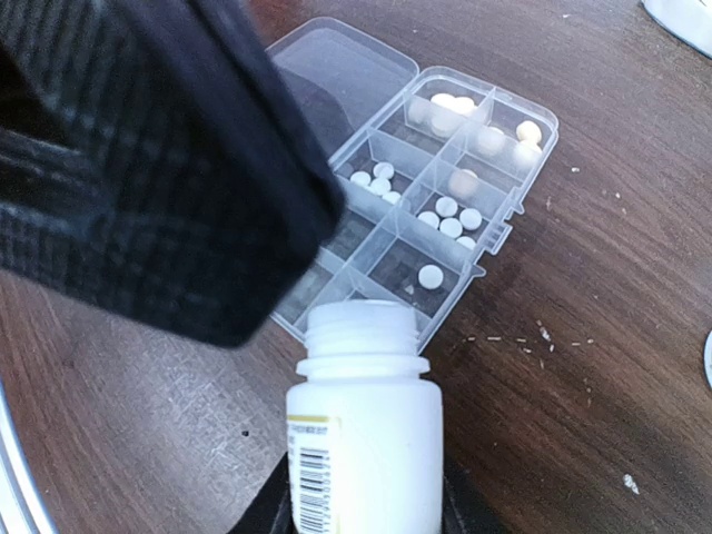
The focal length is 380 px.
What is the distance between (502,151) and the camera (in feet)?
0.475

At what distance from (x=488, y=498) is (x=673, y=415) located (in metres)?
0.073

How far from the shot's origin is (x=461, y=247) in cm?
12.6

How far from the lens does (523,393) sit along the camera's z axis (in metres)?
0.107

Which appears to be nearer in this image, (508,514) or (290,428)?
(290,428)

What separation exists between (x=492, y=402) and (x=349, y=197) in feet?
0.295

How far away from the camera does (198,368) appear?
125 mm

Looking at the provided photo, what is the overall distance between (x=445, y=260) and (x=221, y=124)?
4.50 inches

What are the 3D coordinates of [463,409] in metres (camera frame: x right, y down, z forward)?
(0.032, 0.045, 0.108)

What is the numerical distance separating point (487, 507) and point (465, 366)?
55 mm

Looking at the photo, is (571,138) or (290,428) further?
(571,138)

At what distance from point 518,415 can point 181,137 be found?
11.8cm

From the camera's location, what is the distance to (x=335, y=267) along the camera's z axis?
0.134 m

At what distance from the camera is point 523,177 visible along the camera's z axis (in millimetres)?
139

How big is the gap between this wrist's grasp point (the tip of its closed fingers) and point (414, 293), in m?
0.059

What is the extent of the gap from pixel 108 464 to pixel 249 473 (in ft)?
0.212

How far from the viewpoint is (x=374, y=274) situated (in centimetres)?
13.2

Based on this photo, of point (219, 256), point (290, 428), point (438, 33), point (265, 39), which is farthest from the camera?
point (265, 39)

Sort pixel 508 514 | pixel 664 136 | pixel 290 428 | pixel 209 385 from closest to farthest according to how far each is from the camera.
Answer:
pixel 290 428, pixel 508 514, pixel 209 385, pixel 664 136

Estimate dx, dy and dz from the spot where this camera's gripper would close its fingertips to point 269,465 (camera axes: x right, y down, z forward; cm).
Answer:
(-3.1, 1.0, 1.6)

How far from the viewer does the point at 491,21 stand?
0.197 m

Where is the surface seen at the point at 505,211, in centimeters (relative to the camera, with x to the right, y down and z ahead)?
(5.3, -1.9, 13.2)

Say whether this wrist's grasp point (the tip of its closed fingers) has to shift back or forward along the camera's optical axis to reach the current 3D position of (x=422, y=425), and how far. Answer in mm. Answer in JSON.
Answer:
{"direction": "back", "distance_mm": 28}

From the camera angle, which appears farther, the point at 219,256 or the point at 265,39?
the point at 265,39

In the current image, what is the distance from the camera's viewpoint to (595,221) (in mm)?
129

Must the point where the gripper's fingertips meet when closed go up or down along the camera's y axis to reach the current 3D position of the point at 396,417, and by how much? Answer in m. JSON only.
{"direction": "up", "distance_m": 0.028}

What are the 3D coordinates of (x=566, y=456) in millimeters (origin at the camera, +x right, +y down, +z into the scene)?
(65, 60, 96)
